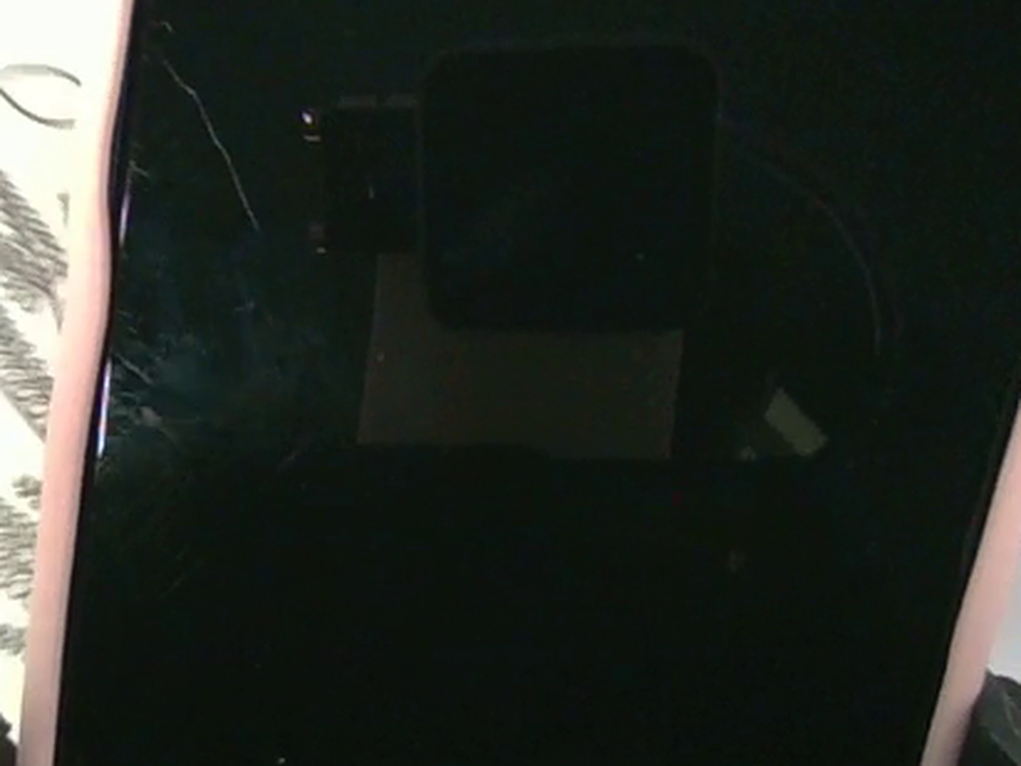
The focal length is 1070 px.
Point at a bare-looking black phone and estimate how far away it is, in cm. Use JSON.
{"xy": [625, 50], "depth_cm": 7.8}
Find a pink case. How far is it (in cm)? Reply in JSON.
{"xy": [1019, 497], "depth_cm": 8.4}
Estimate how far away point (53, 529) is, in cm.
8.5
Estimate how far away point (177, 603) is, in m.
0.085
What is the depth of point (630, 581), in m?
0.085
